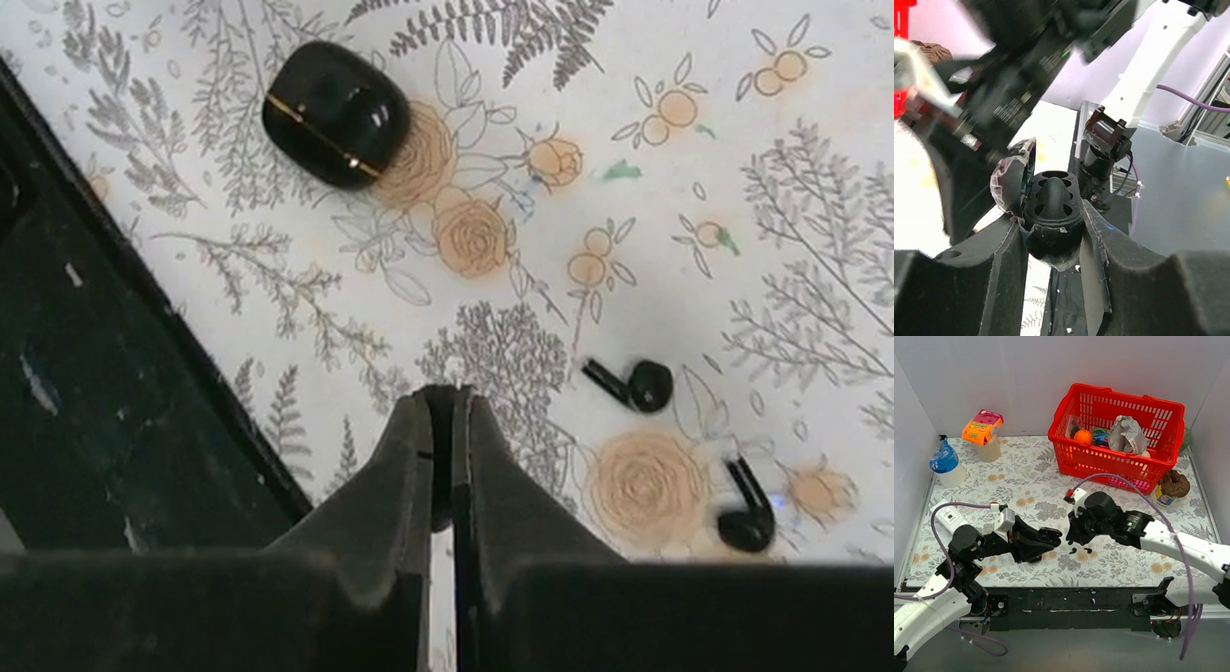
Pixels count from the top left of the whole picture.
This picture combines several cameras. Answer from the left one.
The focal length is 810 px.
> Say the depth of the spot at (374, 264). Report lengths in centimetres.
30.4 centimetres
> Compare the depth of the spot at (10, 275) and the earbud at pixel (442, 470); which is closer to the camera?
the earbud at pixel (442, 470)
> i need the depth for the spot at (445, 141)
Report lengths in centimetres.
29.2 centimetres
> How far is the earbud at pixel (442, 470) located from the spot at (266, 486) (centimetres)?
23.4 centimetres
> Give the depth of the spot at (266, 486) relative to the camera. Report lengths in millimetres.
329 millimetres
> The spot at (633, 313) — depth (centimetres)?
27.5 centimetres
